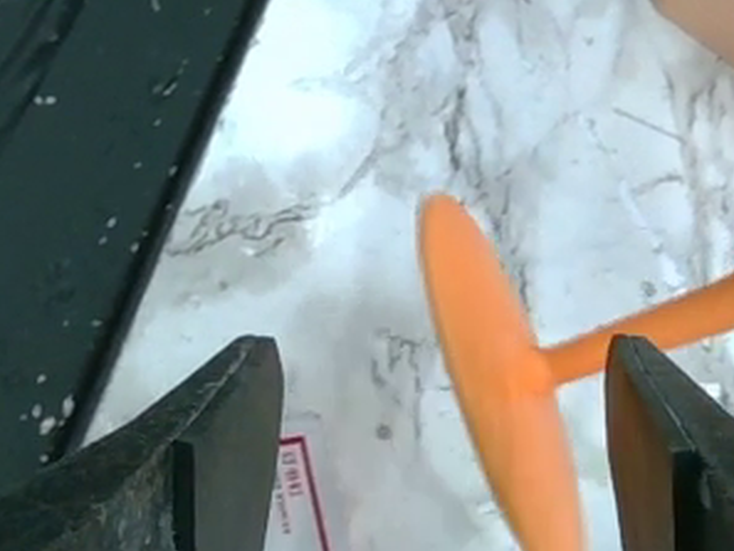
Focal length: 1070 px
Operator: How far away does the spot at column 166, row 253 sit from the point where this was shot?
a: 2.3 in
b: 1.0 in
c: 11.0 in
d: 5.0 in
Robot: c: 11.0 in
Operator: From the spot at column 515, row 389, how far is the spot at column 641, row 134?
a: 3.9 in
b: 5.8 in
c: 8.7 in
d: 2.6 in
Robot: c: 8.7 in
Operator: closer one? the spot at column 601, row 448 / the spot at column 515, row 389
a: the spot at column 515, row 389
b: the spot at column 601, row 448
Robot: a: the spot at column 515, row 389
